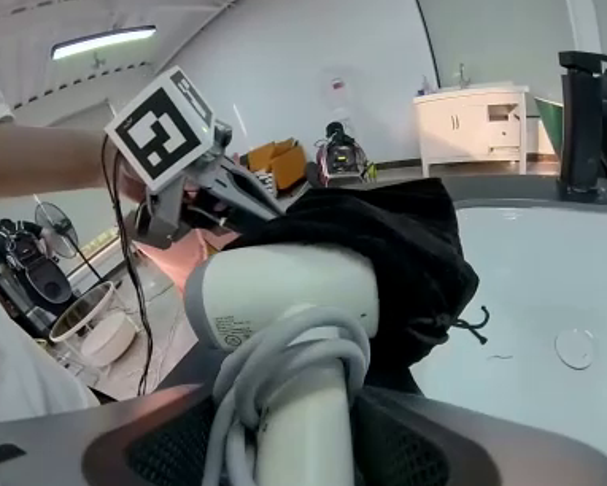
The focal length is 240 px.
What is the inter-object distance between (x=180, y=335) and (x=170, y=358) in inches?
6.91

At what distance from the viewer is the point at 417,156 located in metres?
2.62

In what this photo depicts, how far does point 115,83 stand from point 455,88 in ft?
16.04

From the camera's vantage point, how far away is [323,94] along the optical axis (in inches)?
101.09

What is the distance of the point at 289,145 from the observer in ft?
10.64

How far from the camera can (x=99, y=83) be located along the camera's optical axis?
9.368 ft

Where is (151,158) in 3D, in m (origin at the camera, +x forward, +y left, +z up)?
(0.157, 0.111, 0.066)

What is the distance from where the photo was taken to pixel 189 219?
225 mm

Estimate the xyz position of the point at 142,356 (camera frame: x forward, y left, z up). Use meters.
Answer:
(1.414, 1.173, -0.808)

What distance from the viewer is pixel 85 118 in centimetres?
284.2

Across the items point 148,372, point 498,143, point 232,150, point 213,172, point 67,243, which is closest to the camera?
point 213,172

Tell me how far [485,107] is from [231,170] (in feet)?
7.93

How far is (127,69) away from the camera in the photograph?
3169mm

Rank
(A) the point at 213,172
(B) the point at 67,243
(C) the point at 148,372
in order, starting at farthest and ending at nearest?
(B) the point at 67,243
(C) the point at 148,372
(A) the point at 213,172

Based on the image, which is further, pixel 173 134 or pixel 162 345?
pixel 162 345

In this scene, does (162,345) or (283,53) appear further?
(283,53)

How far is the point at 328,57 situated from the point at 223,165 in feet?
10.08

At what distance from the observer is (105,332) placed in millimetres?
1443

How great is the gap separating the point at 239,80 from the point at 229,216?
12.557 ft

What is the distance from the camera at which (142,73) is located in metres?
3.39

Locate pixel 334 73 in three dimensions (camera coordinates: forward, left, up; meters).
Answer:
(2.556, -0.378, 1.974)

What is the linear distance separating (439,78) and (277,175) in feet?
7.00

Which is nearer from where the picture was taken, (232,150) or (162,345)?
(162,345)
